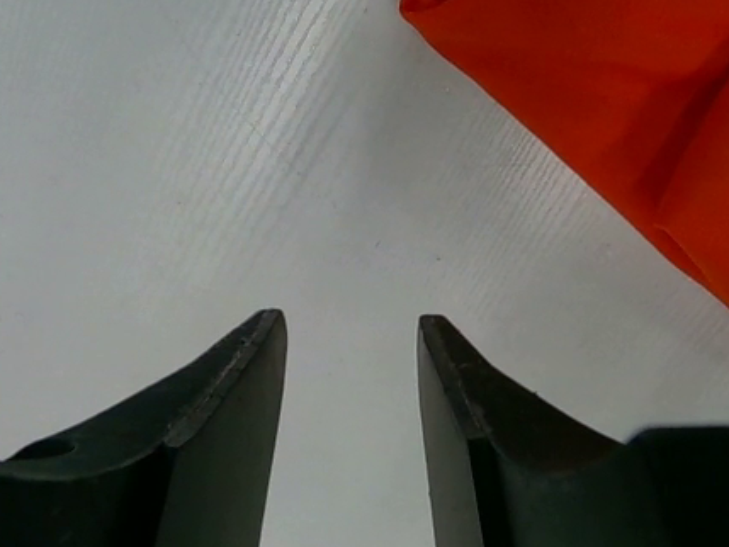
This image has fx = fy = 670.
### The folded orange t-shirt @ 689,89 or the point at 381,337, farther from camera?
The point at 381,337

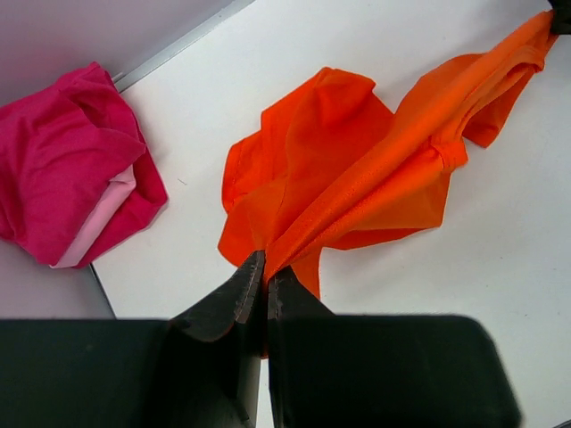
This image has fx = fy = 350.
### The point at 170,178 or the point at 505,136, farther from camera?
The point at 170,178

